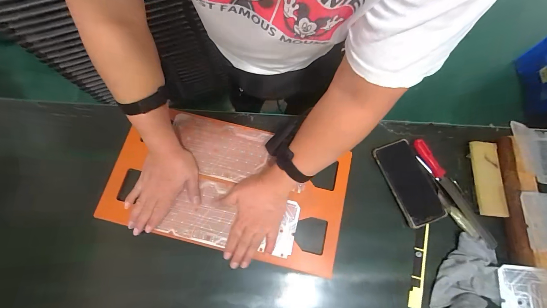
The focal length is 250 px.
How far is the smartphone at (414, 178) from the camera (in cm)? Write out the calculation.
Opposite edges: (391, 142), (431, 222)
Actual size across the view ≈ 17.5 cm
Size in the image = √((431 − 391)² + (222 − 142)²) = 89 px
Distance from the camera = focal length × actual size / size in the image = 250 × 17.5 / 89 = 49.2 cm
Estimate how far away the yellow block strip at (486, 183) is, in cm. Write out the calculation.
Opposite edges: (481, 141), (494, 217)
Actual size across the view ≈ 15.2 cm
Size in the image = √((494 − 481)² + (217 − 141)²) = 77 px
Distance from the camera = focal length × actual size / size in the image = 250 × 15.2 / 77 = 49.4 cm
